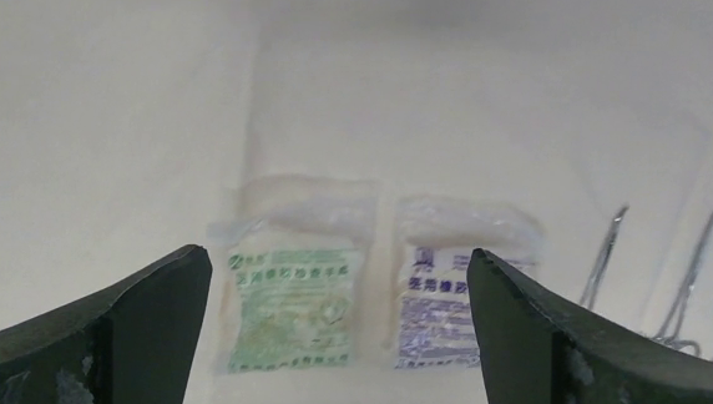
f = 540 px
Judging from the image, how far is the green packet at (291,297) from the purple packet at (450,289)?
Approx. 9.5 cm
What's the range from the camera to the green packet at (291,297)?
Approx. 31.5 cm
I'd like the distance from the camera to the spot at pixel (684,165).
Approx. 34.0 cm
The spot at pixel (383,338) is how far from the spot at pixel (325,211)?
Approx. 9.8 cm
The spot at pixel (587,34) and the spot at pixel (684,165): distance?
Approx. 11.1 cm
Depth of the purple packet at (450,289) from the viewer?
Approx. 32.3 cm
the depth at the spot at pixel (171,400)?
Approx. 12.2 cm
